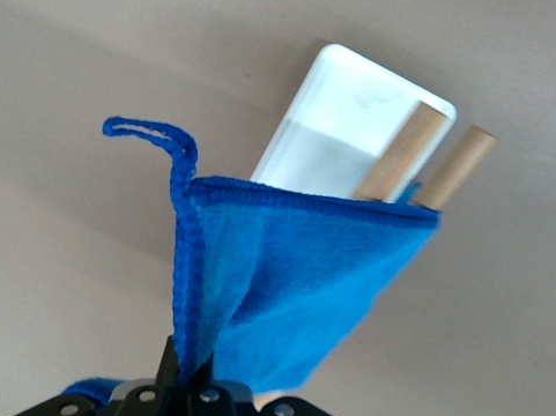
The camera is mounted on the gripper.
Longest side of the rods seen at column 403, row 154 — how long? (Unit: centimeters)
4.9 centimeters
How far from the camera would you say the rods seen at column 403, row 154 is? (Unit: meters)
0.202 meters
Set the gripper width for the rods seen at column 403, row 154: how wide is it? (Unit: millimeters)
13 millimeters
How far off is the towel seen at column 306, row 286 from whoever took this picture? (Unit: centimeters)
20.5 centimeters
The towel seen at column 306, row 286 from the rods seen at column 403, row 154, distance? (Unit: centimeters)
7.4 centimeters
